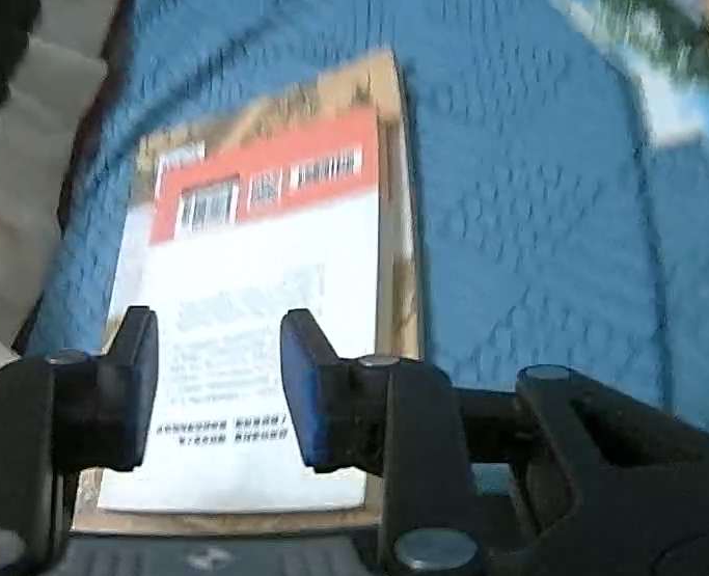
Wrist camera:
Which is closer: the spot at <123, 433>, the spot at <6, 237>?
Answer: spot at <123, 433>
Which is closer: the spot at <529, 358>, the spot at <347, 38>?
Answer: spot at <529, 358>
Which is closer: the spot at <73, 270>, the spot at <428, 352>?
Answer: spot at <428, 352>
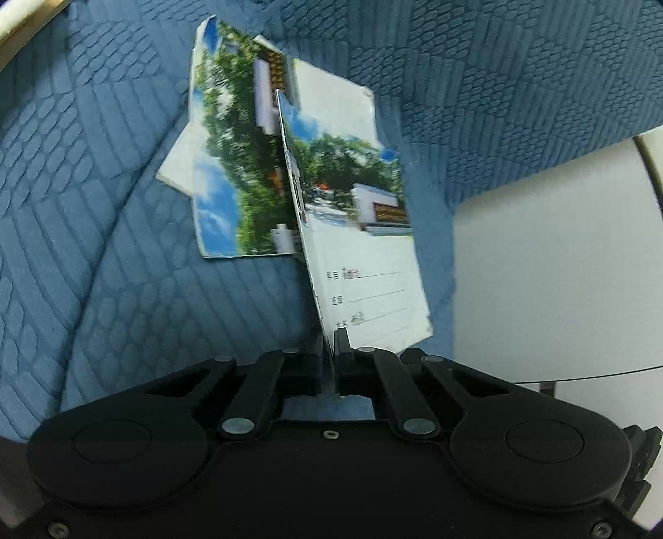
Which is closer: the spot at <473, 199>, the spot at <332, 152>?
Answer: spot at <332, 152>
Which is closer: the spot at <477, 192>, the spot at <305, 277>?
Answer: spot at <305, 277>
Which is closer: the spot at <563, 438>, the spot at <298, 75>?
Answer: spot at <563, 438>
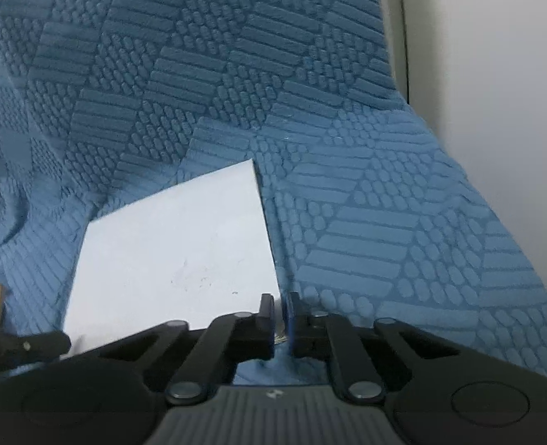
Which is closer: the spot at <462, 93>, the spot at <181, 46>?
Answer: spot at <181, 46>
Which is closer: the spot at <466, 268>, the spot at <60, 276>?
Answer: spot at <466, 268>
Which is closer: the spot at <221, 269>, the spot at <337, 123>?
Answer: spot at <221, 269>
